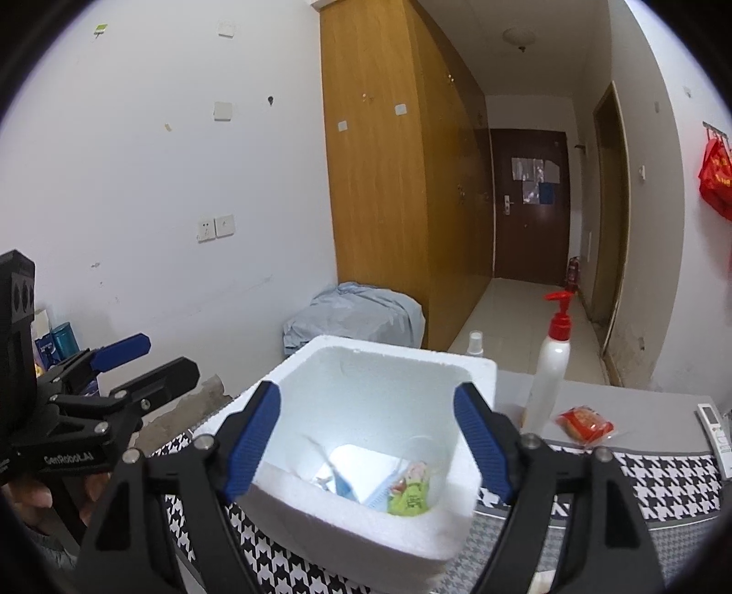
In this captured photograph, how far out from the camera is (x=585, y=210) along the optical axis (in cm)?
236.4

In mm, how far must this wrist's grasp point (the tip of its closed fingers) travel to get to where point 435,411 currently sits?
142

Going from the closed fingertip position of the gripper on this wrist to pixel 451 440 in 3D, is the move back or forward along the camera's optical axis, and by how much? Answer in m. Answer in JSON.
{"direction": "forward", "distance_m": 0.107}

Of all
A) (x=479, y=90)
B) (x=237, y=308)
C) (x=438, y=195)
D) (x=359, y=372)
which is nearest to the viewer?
(x=359, y=372)

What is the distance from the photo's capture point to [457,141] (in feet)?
5.405

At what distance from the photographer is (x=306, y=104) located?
1.223m

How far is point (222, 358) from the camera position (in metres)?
1.123

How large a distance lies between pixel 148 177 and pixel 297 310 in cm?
101.5

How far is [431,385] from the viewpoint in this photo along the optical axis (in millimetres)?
238

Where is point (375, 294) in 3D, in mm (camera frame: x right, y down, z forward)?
(47, -87, 1514)

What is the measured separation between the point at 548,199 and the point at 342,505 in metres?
3.844

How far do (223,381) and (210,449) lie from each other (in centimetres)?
126.1

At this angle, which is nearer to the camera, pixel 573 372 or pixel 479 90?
pixel 573 372

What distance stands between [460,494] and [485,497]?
194 mm

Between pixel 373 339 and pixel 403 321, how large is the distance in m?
0.220

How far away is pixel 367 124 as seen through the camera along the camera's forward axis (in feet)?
4.117

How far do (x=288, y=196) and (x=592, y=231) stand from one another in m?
2.876

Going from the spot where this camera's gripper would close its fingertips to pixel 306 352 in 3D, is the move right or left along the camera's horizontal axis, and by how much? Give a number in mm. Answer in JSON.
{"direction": "left", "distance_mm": 58}

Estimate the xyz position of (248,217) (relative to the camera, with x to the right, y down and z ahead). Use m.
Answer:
(-0.528, -0.421, 1.129)

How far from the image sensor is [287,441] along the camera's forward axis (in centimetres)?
22.9

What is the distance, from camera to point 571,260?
9.196 ft

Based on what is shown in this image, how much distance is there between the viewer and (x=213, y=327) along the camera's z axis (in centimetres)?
106.9

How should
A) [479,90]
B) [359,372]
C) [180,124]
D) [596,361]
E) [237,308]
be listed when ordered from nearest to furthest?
1. [359,372]
2. [180,124]
3. [237,308]
4. [596,361]
5. [479,90]

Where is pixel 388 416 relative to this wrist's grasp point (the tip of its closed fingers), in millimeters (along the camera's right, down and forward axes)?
(21, 71, 143)

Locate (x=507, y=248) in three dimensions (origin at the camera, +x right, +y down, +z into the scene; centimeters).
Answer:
(186.7, -82.9, 333.7)

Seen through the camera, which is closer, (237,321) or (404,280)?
(237,321)

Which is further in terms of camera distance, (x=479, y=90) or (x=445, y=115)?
(x=479, y=90)
